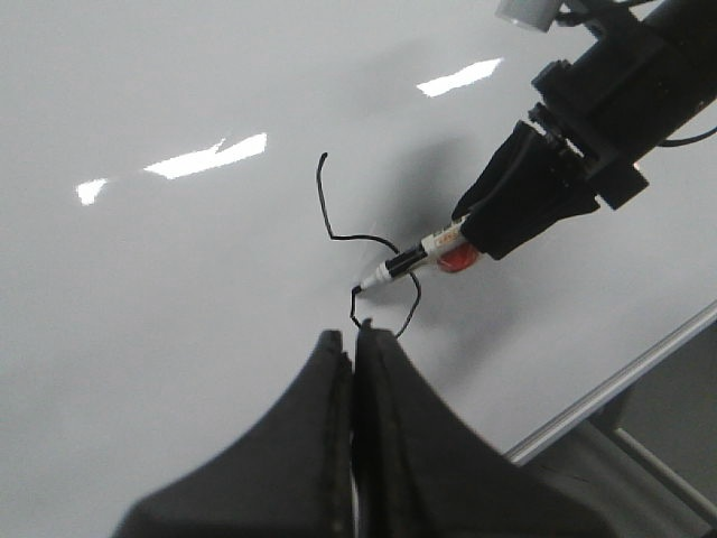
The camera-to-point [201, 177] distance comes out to 12.5 in.
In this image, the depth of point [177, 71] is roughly 12.3 in.
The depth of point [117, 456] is 11.8 in.
